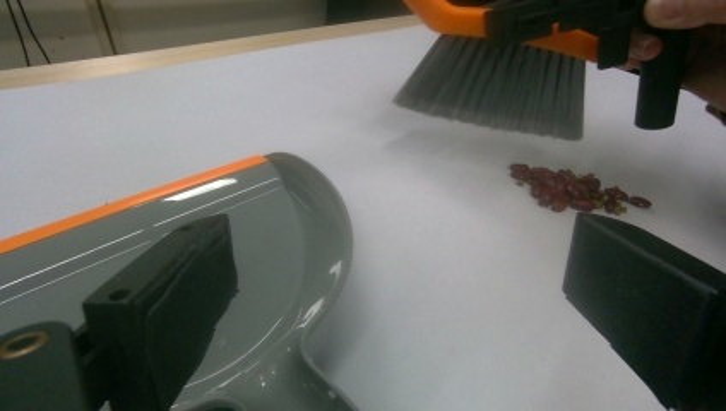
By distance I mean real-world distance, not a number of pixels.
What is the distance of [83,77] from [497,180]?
40.0cm

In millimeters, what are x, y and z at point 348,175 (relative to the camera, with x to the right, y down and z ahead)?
(-11, -21, 263)

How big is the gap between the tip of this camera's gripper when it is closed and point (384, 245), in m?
0.104

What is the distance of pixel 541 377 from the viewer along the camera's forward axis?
168 millimetres

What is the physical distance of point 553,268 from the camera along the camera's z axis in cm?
21.9

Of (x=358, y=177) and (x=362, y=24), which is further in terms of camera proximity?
(x=362, y=24)

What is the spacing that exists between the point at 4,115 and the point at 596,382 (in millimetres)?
405

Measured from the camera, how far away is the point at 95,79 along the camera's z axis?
32.1 cm

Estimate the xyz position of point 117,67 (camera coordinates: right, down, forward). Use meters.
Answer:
(-0.262, -0.147, 0.392)

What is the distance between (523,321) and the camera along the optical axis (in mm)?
189

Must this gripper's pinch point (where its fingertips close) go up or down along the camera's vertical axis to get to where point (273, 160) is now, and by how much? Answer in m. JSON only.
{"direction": "up", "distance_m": 0.038}

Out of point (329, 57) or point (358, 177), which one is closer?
point (358, 177)

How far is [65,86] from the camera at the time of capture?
307 millimetres

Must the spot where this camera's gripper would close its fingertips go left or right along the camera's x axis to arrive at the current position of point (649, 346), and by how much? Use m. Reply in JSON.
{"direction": "right", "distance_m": 0.045}

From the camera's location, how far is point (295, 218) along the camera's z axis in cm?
22.2

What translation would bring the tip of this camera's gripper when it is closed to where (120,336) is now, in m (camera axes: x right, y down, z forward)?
(-0.047, 0.013, -0.057)

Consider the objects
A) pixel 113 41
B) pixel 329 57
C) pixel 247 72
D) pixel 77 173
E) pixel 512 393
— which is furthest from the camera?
pixel 113 41

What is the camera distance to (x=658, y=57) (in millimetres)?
237

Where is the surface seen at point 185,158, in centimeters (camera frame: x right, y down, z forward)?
(-12.3, -3.3, 25.6)

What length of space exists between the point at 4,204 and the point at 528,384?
0.940 ft

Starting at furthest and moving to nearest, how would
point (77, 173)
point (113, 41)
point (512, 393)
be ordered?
1. point (113, 41)
2. point (77, 173)
3. point (512, 393)

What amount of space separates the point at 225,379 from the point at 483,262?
0.147 meters

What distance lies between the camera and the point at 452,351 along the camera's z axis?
17.2 centimetres

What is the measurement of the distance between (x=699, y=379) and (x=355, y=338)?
0.422 feet

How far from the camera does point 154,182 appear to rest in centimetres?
23.3

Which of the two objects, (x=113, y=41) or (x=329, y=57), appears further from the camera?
(x=113, y=41)

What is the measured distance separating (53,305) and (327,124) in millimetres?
216
